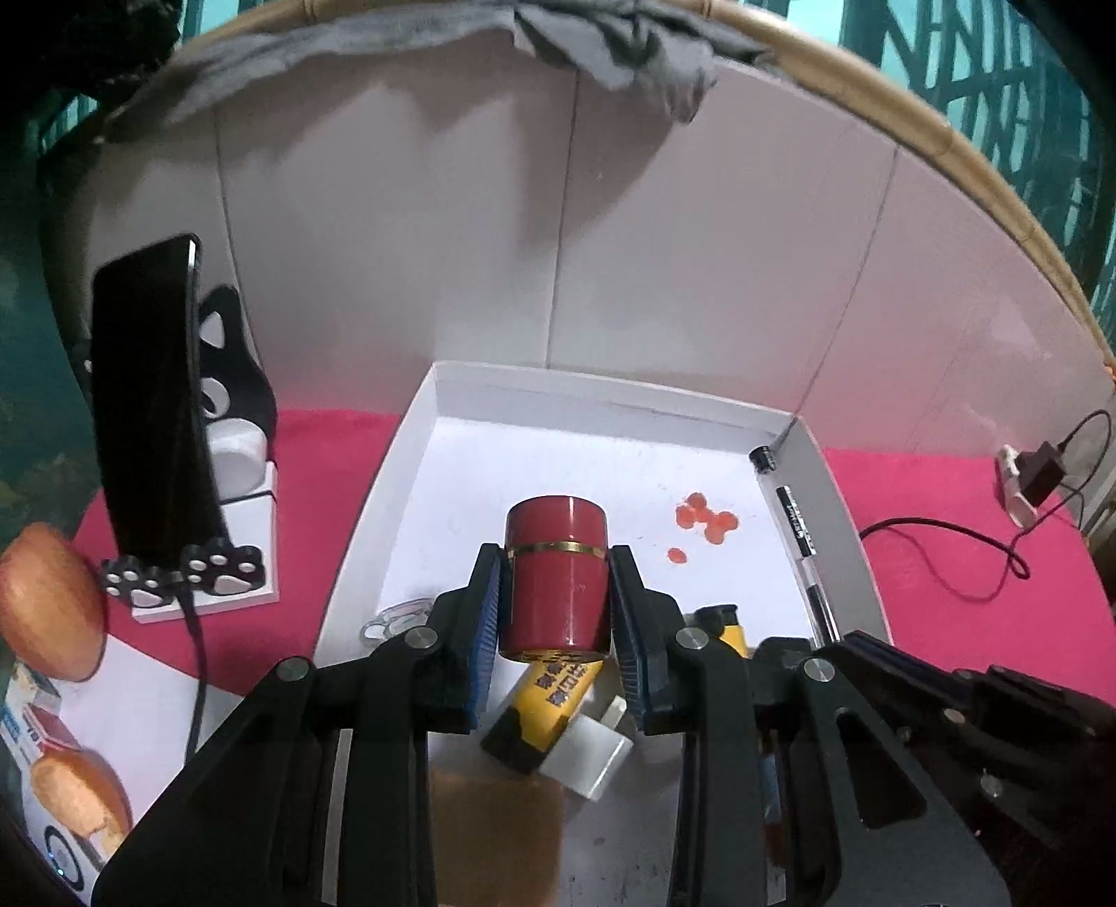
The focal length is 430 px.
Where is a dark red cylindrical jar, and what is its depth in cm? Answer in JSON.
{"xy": [556, 534], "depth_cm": 10.6}
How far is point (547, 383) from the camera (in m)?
0.262
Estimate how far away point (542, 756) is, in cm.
13.7
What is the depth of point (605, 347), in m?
0.253
